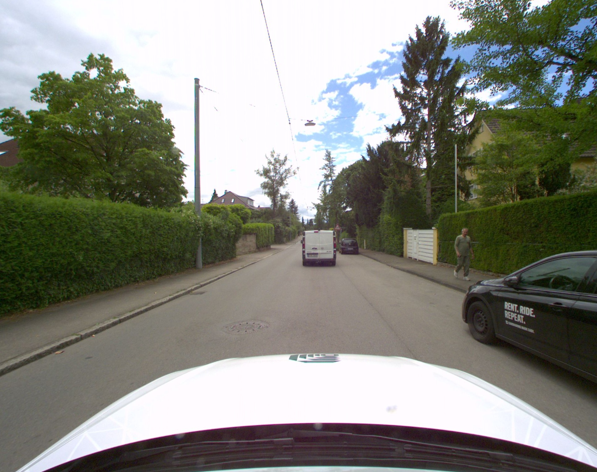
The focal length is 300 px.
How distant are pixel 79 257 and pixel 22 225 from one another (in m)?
1.60

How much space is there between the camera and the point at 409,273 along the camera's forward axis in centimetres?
1284

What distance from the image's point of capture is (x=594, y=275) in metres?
2.76

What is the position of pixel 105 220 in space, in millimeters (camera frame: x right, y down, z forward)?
(-4949, -395, 8024)

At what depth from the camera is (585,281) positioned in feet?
9.51

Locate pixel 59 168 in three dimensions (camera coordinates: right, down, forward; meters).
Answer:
(-13.40, -3.75, 17.68)

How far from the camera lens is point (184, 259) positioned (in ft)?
44.3

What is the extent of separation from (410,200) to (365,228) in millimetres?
14043

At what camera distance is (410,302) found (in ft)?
22.5

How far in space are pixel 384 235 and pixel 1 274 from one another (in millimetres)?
23569

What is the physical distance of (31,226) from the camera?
6003 millimetres

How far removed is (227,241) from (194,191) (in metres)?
5.16

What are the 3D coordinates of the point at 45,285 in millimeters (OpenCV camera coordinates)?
(-5404, 1050, 6732)

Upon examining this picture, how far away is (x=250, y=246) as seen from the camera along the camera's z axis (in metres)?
30.4

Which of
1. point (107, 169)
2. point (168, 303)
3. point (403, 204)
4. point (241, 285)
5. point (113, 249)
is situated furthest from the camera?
point (403, 204)

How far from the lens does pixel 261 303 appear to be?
277 inches

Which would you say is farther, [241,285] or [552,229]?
[241,285]

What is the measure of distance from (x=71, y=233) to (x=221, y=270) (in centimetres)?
765

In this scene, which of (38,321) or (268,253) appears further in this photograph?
(268,253)

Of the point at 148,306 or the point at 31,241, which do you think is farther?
the point at 148,306

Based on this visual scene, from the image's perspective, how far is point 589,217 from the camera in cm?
660

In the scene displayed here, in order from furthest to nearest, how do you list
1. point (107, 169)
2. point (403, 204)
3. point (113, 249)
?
point (403, 204) > point (107, 169) > point (113, 249)

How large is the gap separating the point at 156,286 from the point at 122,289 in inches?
36.3
